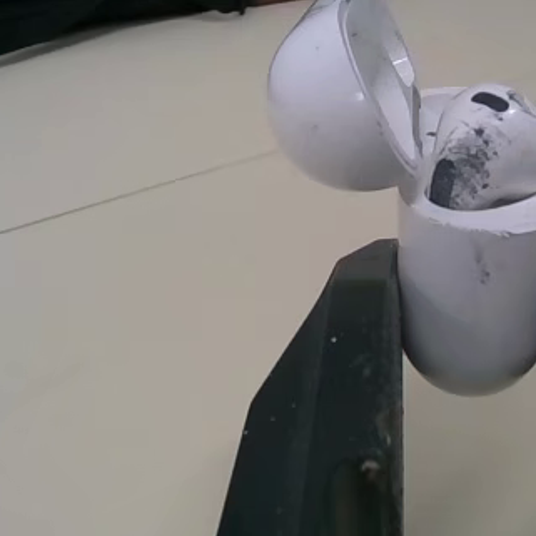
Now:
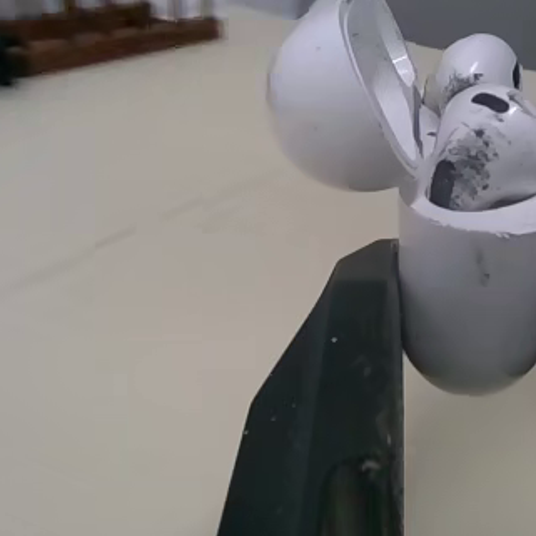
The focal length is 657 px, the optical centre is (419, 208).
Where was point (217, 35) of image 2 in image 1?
out of view
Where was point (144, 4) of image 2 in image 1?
out of view
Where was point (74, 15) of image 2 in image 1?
out of view
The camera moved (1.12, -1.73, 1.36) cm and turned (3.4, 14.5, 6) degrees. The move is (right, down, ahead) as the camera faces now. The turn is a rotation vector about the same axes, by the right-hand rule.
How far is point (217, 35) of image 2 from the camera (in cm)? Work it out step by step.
In image 1: out of view, so can't triangulate
Depth by eye ≈ 67.3 cm
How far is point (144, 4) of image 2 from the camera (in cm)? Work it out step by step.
In image 1: out of view, so can't triangulate
Depth by eye ≈ 66.1 cm
